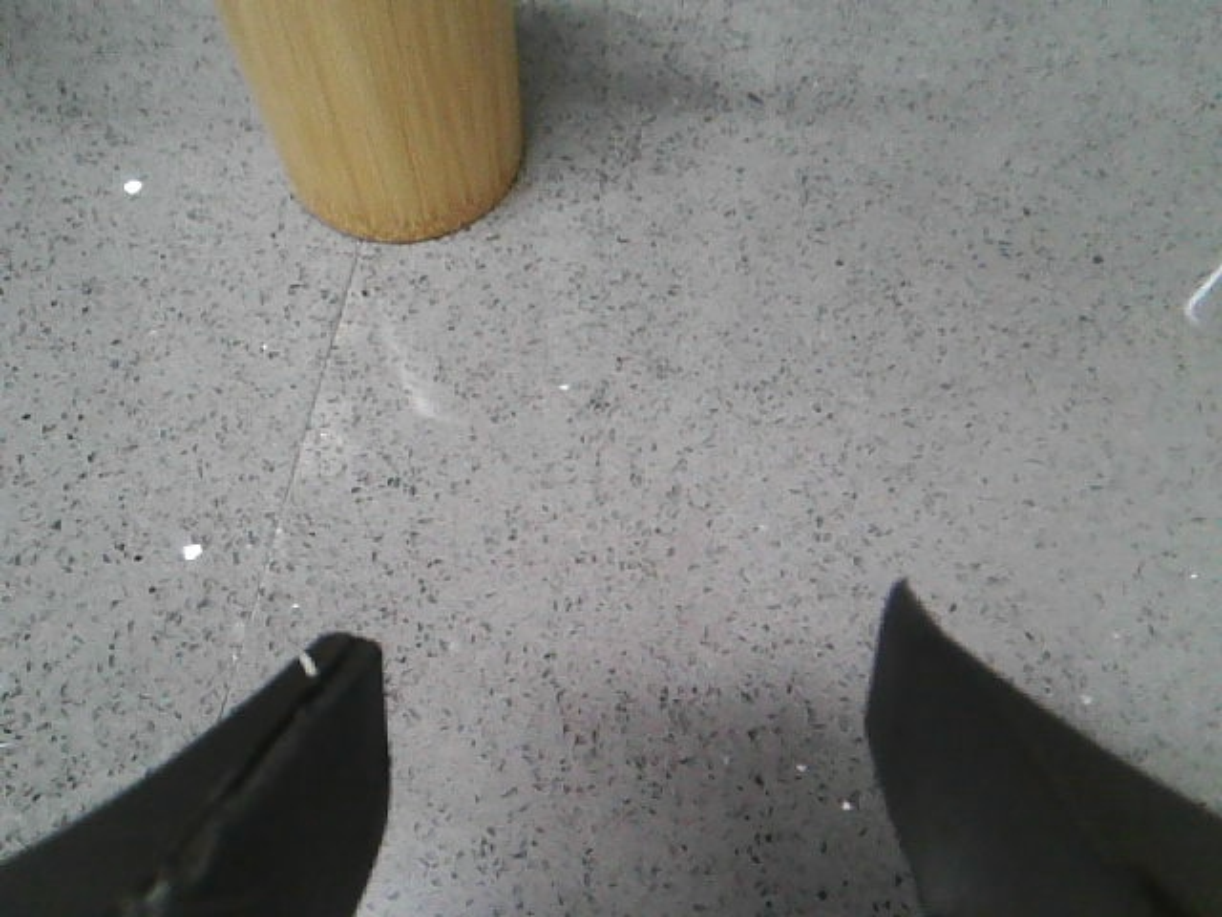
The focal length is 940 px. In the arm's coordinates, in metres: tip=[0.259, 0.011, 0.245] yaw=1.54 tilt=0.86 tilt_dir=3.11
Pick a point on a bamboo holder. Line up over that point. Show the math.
Bamboo holder: at (388, 96)
Going straight down, the gripper lands at: (631, 821)
Offset right in the picture ≈ -0.060 m
Offset up in the picture ≈ 0.172 m
Picture right, in the arm's axes = (cos(yaw), sin(yaw)) = (cos(1.54), sin(1.54)) = (0.031, 1.000)
Picture up, in the arm's axes = (-sin(yaw), cos(yaw)) = (-1.000, 0.031)
Move = offset right * picture right + offset up * picture up = -0.060 * (0.031, 1.000) + 0.172 * (-1.000, 0.031) = (-0.174, -0.055) m
Goal = tip + move = (0.259, 0.011) + (-0.174, -0.055) = (0.085, -0.044) m
Length of the move = sqrt((-0.174)^2 + (-0.055)^2) = 0.182 m
Lined up before moving (within 0.02 m)? 0.182 >= 0.02, so no
